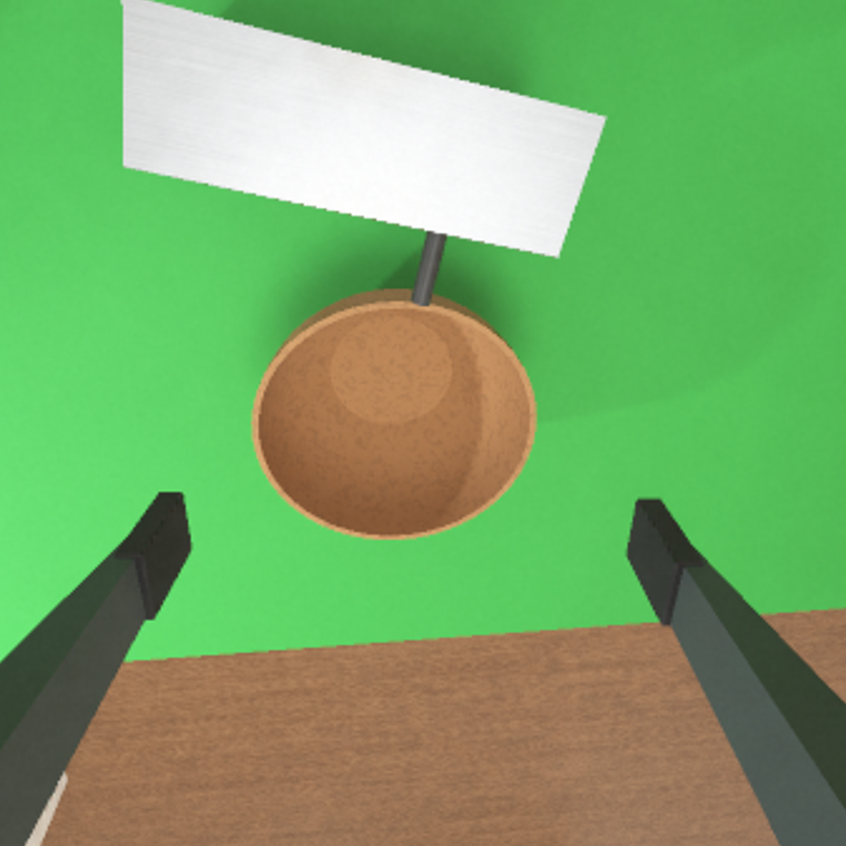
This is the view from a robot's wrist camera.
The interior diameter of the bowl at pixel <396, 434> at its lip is 6.7in.
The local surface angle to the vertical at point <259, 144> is 90 deg.
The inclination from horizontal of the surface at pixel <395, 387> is 0 deg.
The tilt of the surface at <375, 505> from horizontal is 77 deg.
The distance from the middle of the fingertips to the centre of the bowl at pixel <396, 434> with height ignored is 4.5in.
